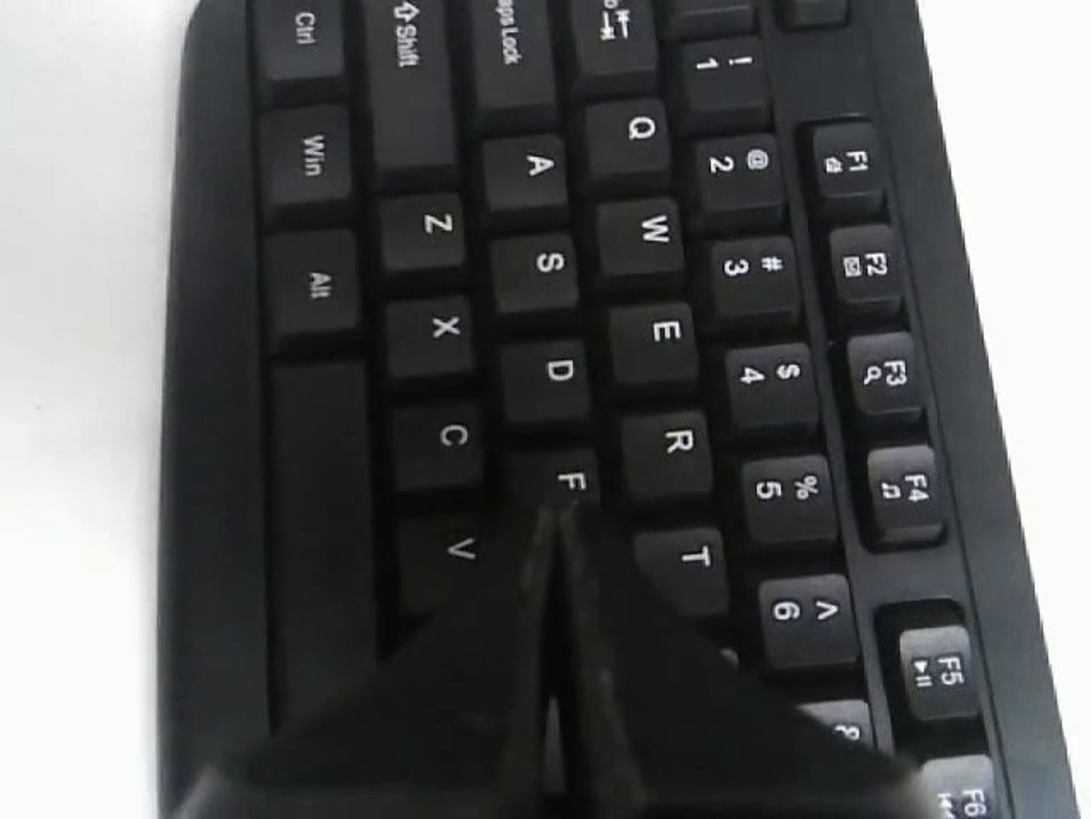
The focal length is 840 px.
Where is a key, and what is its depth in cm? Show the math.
Pixel: (304, 140)
Edge pixels: (301, 109), (309, 225)
Span in the image = √((309 − 301)² + (225 − 109)²) = 116 px
True span ≈ 2.2 cm
Depth = focal length × true span / span in the image = 840 × 2.2 / 116 = 15.9 cm
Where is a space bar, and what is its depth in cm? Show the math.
Pixel: (319, 562)
Edge pixels: (273, 546), (370, 544)
Span in the image = √((370 − 273)² + (546 − 544)²) = 97 px
True span ≈ 1.6 cm
Depth = focal length × true span / span in the image = 840 × 1.6 / 97 = 13.9 cm
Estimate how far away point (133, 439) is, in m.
0.160
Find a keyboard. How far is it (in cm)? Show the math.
Pixel: (623, 256)
Edge pixels: (166, 409), (996, 409)
Span in the image = 996 − 166 = 830 px
True span ≈ 14.3 cm
Depth = focal length × true span / span in the image = 840 × 14.3 / 830 = 14.5 cm
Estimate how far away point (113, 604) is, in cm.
15.4
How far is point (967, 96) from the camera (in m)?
0.172
